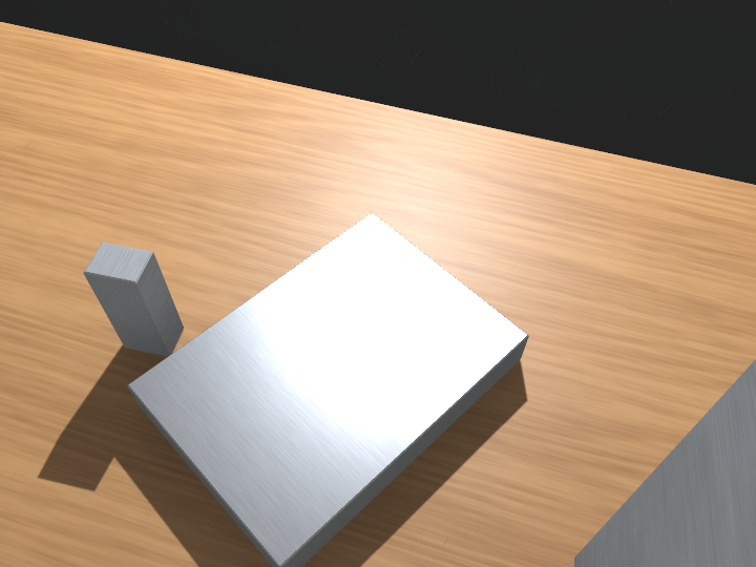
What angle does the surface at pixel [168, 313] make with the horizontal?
90 deg
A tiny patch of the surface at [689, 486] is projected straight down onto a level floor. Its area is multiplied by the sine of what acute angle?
0 deg
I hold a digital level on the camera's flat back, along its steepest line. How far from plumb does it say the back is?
54 deg
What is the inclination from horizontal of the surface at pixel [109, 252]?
0 deg
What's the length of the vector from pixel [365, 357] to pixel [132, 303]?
0.131 meters
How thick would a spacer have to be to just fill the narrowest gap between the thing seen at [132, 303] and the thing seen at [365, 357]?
0.016 meters
